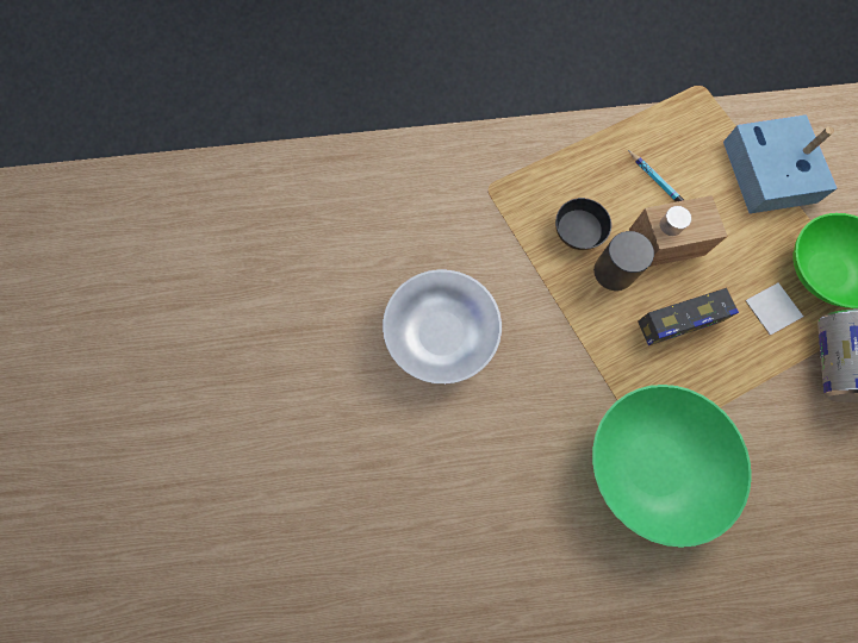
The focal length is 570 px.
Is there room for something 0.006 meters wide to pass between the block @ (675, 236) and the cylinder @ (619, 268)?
yes
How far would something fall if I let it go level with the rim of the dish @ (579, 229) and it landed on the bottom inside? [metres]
0.021
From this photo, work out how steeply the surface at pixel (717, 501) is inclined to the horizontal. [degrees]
49
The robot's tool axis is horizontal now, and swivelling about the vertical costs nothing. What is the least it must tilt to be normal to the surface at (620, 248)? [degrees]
90
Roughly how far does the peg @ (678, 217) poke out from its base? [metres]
0.025
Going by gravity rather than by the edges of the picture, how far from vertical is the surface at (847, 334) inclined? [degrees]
46
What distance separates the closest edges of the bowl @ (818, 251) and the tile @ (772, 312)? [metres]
0.023
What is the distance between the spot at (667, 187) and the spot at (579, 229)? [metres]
0.151
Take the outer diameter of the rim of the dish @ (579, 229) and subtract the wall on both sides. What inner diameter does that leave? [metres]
0.077
